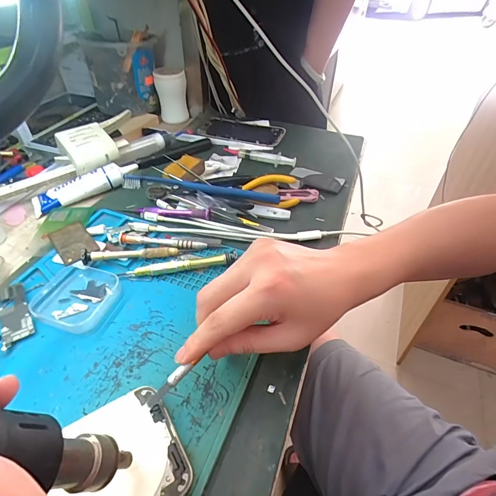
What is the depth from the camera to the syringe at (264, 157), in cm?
51.9
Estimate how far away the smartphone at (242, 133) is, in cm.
59.3
